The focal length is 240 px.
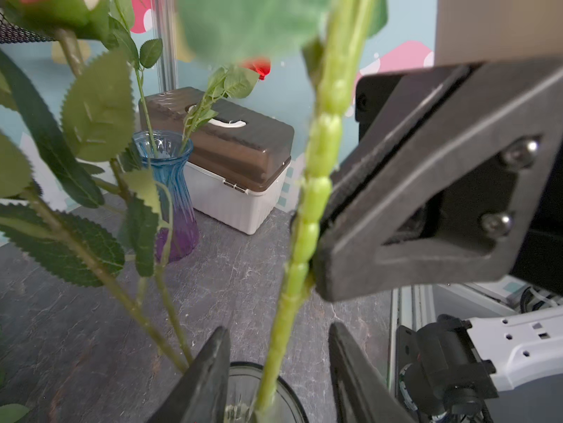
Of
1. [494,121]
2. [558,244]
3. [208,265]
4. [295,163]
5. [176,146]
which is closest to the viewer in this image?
[494,121]

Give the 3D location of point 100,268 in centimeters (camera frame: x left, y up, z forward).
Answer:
(8.1, -2.4, 10.5)

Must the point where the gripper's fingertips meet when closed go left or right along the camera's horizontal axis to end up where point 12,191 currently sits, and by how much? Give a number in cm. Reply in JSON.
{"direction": "left", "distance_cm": 9.1}

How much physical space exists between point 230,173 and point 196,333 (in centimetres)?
28.4

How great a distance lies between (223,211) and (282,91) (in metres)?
0.299

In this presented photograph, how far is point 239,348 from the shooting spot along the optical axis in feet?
1.276

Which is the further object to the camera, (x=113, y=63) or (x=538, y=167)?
(x=113, y=63)

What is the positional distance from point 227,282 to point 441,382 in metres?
0.356

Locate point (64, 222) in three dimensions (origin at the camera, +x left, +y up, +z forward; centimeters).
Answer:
(8.7, -0.4, 9.4)

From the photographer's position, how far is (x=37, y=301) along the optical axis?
0.375 meters

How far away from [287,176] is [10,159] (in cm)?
59.9

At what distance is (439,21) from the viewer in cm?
9.3

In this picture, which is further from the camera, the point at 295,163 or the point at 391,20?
the point at 295,163

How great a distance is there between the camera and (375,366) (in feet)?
1.346

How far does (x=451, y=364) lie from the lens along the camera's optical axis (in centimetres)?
30.3

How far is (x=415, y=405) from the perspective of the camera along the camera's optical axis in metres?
0.354

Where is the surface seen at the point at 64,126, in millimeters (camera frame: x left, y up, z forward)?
(85, 31, 90)

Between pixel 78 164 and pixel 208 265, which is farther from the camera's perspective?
pixel 208 265

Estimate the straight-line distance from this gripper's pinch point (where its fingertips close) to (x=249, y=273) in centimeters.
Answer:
41.3

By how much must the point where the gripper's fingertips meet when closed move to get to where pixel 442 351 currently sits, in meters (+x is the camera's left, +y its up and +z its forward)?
(-0.211, -0.122, 0.218)

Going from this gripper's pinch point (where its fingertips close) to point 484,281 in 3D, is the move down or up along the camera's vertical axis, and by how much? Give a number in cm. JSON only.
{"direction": "up", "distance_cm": 2.6}

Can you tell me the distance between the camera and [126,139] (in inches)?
4.01

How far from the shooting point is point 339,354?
8.1 cm

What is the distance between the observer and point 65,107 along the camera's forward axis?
0.088m

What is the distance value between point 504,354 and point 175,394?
0.382m

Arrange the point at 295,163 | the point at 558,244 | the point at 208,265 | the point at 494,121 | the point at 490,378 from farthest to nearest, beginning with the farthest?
the point at 295,163 > the point at 208,265 > the point at 490,378 > the point at 558,244 > the point at 494,121

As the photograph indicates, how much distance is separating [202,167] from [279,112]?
0.229 meters
